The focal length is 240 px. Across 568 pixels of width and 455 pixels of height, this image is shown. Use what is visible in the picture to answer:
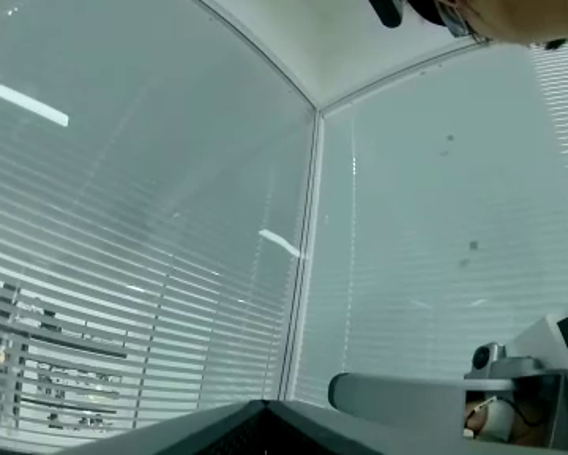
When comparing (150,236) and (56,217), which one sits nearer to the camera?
(56,217)

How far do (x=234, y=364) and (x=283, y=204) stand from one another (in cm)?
48.8

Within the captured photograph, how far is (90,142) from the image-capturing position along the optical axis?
425 millimetres

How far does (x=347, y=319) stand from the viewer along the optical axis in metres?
0.49

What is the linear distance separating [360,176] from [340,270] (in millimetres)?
275

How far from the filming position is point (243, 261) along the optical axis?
618 millimetres

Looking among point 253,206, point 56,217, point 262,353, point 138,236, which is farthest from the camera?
point 253,206

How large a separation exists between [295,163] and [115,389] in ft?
2.73

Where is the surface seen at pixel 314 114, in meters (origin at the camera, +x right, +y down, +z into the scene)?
(0.122, -0.448, 0.941)

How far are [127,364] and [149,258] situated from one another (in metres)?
0.23

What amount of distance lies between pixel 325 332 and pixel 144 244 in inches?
18.07

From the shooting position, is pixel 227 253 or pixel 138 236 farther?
pixel 227 253

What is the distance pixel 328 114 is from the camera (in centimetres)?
88.5

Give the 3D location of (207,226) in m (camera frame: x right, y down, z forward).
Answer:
(-0.189, -0.006, 0.579)

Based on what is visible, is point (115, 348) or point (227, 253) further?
point (227, 253)

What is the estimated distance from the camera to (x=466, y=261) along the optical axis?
0.40 metres

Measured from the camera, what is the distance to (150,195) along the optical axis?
51.0 cm

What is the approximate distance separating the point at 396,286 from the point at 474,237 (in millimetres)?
186

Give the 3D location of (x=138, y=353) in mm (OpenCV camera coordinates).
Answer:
(-307, 250, 396)

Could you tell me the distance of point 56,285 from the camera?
1.029 ft

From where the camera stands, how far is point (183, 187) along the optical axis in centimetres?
56.8

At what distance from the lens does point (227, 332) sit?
0.53 metres

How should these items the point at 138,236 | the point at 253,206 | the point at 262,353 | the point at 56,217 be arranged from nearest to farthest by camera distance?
1. the point at 56,217
2. the point at 138,236
3. the point at 262,353
4. the point at 253,206
